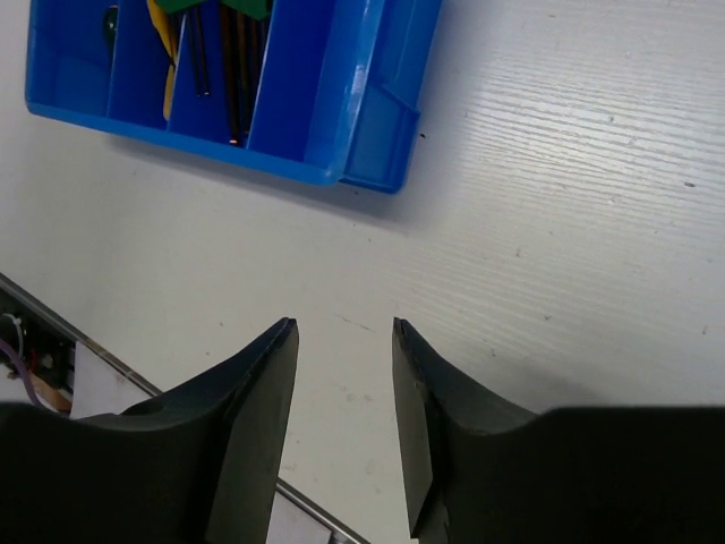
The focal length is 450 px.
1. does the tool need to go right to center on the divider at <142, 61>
no
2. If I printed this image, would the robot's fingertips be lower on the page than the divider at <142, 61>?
yes
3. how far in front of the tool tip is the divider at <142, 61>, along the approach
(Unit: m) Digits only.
0.298
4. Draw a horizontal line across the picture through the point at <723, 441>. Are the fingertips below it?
no
